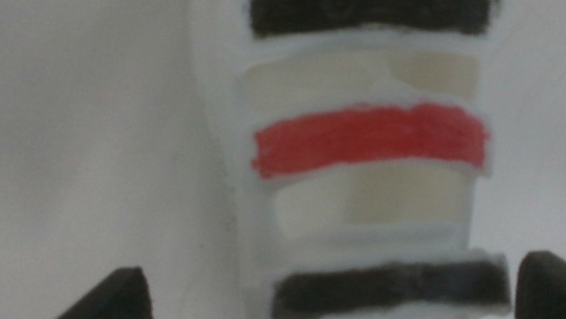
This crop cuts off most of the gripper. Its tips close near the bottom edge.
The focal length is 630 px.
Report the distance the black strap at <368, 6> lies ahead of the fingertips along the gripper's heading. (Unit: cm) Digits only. 0.6
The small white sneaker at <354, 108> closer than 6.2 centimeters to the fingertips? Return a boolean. true
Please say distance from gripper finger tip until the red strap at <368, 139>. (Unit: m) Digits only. 0.034
